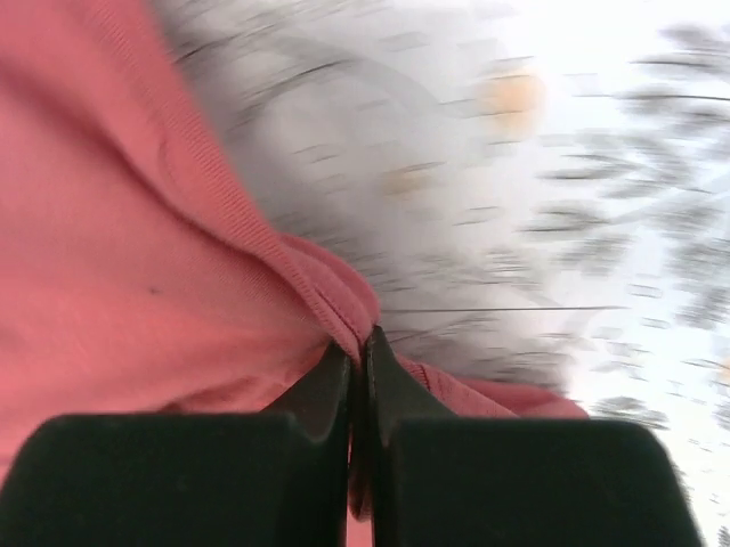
Query: Which one is deeper in the image, the surface at (189, 340) or the surface at (495, 443)?
Result: The surface at (189, 340).
Query: what depth is the surface at (71, 164) at
A rough figure will do.
Result: 14 cm.
Query: How far does the surface at (184, 62) lie from the point of view of this shot? A rough figure will do.
Result: 14 cm.
Query: From the camera, how far is the surface at (367, 307)? A rough figure will do.
Result: 15 cm.
